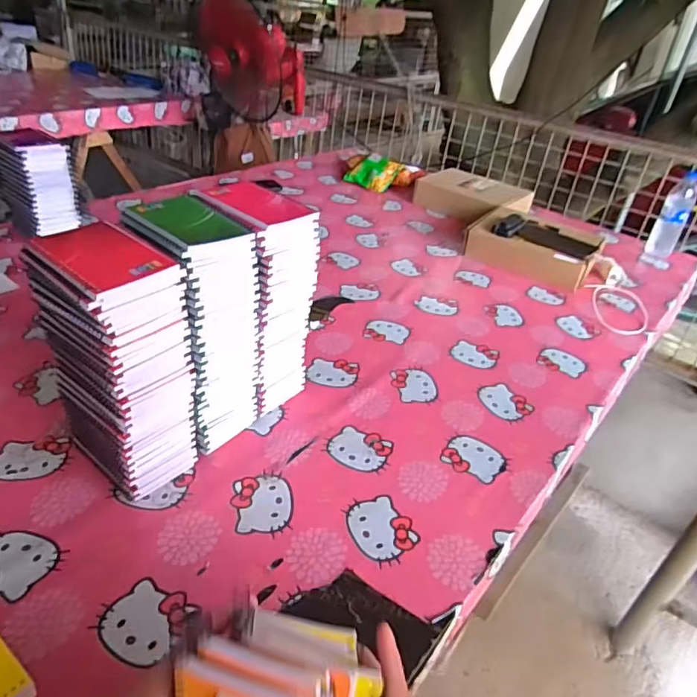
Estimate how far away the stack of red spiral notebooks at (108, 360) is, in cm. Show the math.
Edges: (90, 224), (166, 484)
True size: about 29.6 cm
Apparent size = sqrt((166 - 90)^2 + (484 - 224)^2) = 271 px
Focal length: about 530 px
Depth = focal length * true size / apparent size = 530 * 29.6 / 271 = 57.9 cm
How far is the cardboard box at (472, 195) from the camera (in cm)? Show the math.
Edges: (416, 180), (528, 212)
True size: about 33.3 cm
Apparent size = sqrt((528 - 416)^2 + (212 - 180)^2) = 116 px
Depth = focal length * true size / apparent size = 530 * 33.3 / 116 = 152.1 cm
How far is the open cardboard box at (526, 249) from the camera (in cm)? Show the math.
Edges: (468, 226), (591, 270)
True size: about 30.0 cm
Apparent size = sqrt((591 - 468)^2 + (270 - 226)^2) = 131 px
Depth = focal length * true size / apparent size = 530 * 30.0 / 131 = 121.4 cm
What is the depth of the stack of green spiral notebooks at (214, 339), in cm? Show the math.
Edges: (174, 196), (251, 425)
True size: about 29.5 cm
Apparent size = sqrt((251 - 174)^2 + (425 - 196)^2) = 242 px
Depth = focal length * true size / apparent size = 530 * 29.5 / 242 = 64.6 cm
